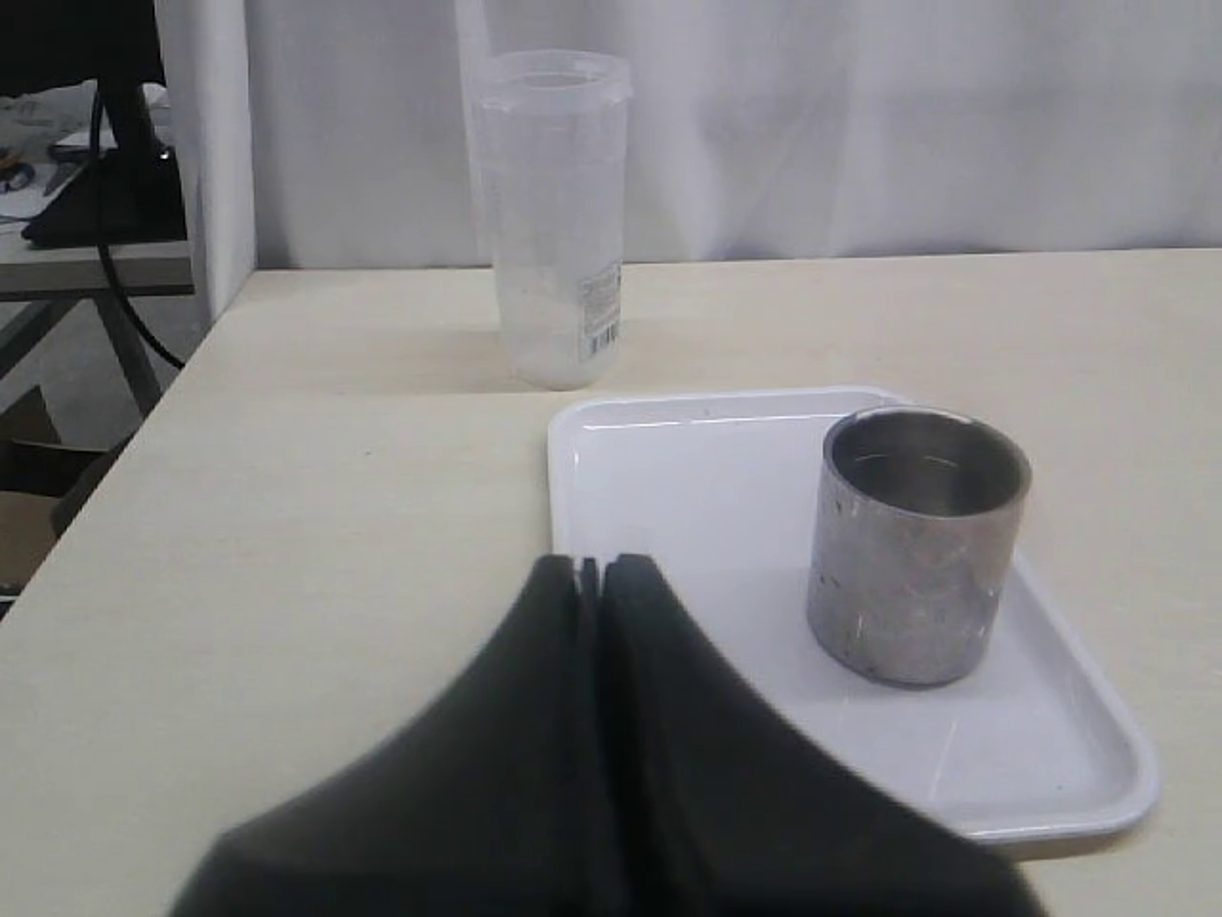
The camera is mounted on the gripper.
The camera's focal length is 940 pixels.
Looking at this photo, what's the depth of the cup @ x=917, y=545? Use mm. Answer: Close to 320 millimeters.
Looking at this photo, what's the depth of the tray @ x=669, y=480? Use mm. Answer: Close to 457 millimeters.
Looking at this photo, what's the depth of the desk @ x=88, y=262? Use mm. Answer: Close to 717 millimeters.
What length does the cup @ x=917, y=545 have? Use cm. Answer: Around 10.3 centimeters, longest side.
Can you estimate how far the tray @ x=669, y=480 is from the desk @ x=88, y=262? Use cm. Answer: Roughly 51.7 centimeters.
